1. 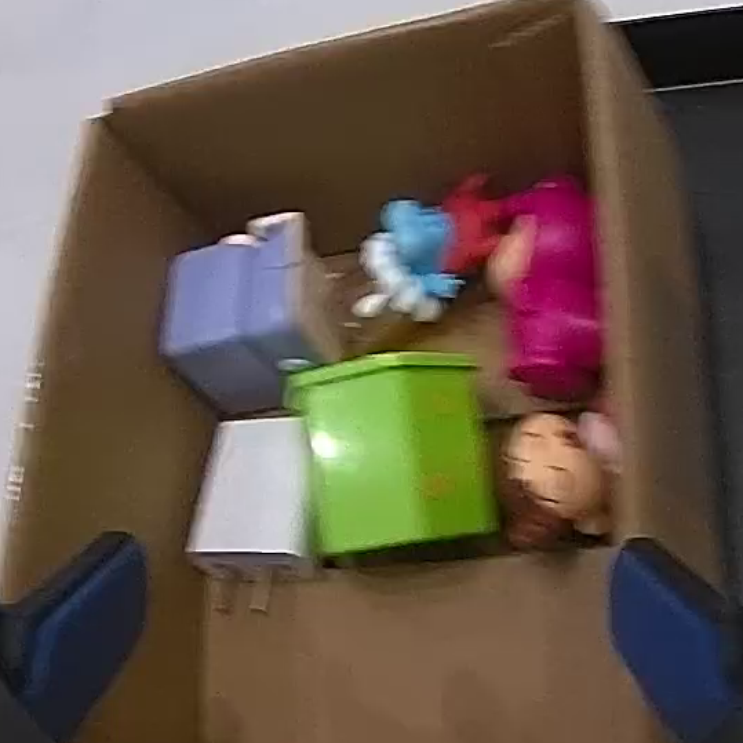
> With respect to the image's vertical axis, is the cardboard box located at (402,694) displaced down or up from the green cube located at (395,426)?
Down.
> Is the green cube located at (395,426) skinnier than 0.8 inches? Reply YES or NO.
NO.
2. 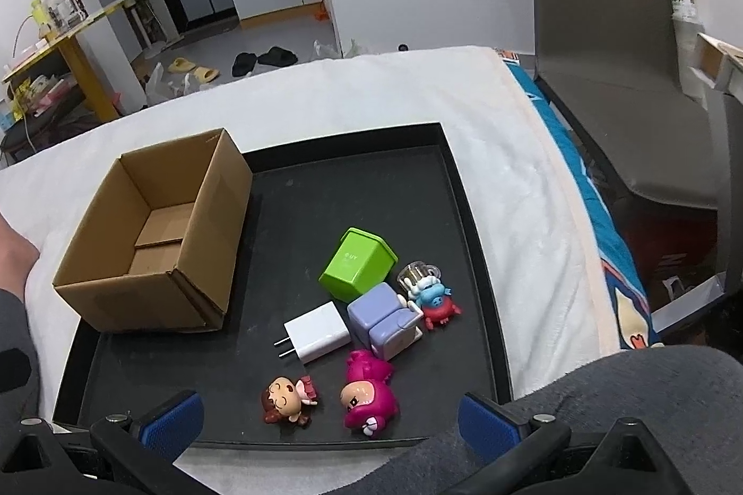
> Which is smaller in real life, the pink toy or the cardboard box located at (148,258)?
The pink toy.
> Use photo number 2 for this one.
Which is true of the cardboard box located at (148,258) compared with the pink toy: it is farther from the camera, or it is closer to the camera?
Farther.
